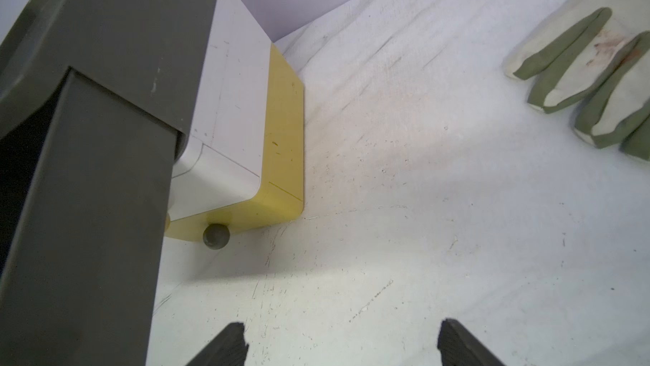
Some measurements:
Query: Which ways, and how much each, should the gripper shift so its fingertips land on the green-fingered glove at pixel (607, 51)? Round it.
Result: The green-fingered glove at pixel (607, 51) is 0.22 meters to the right, 0.10 meters up and 0.16 meters forward.
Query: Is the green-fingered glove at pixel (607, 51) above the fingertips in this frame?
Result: Yes.
